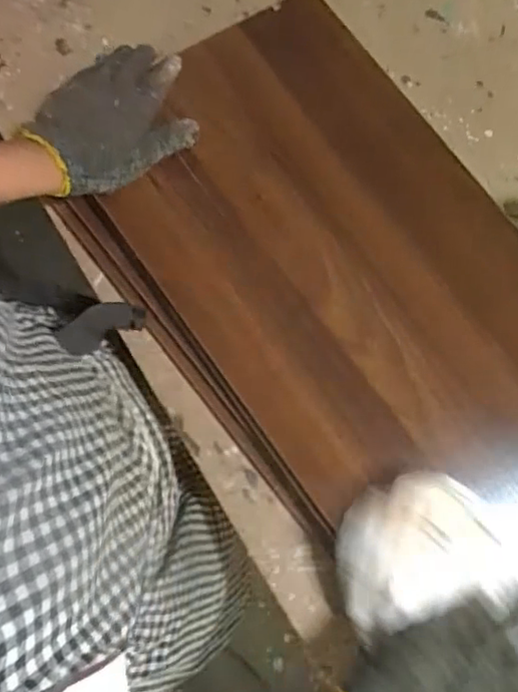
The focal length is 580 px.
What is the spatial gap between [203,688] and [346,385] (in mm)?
1048

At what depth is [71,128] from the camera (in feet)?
1.783

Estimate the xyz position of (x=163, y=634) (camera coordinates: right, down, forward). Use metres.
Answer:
(-0.071, 0.225, 0.473)

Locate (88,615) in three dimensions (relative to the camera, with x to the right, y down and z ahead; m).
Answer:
(-0.077, 0.124, 0.285)

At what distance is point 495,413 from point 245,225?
0.977 ft

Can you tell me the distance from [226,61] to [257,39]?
44mm

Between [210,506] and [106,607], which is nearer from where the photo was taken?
[106,607]

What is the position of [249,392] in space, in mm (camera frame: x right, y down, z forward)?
(-5, 41, 526)

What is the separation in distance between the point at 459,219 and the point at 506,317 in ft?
0.353

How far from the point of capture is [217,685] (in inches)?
50.24

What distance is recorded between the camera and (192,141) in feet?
1.847

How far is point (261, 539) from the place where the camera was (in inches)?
20.88

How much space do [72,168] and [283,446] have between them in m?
0.302

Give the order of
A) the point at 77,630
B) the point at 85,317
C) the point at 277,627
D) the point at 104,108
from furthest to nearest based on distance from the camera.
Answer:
the point at 277,627, the point at 104,108, the point at 85,317, the point at 77,630

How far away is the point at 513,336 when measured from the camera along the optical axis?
1.773ft

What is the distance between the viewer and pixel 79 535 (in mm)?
283

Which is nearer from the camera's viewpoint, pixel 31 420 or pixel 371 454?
pixel 31 420

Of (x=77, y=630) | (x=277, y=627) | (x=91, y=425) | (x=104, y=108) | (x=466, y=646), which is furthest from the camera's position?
(x=277, y=627)

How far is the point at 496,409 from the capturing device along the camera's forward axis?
1.727ft

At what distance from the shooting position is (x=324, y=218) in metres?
0.562

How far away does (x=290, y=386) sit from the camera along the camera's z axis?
20.48 inches

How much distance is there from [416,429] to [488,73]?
0.426 meters

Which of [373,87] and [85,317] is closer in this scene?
[85,317]
